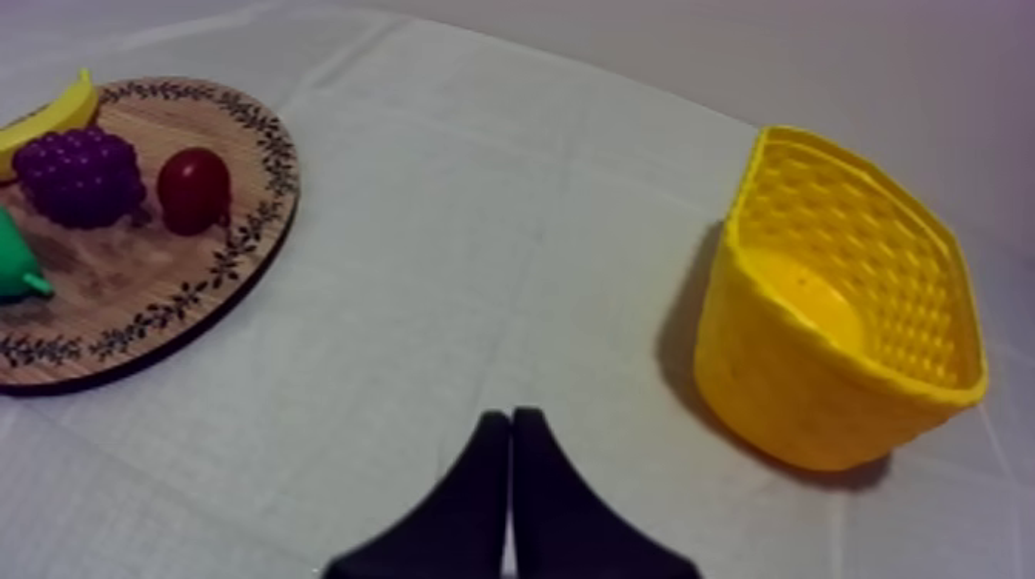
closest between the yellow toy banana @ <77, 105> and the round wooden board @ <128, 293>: The round wooden board
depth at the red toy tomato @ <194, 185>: 30.4 centimeters
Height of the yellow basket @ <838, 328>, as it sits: 10.5 centimeters
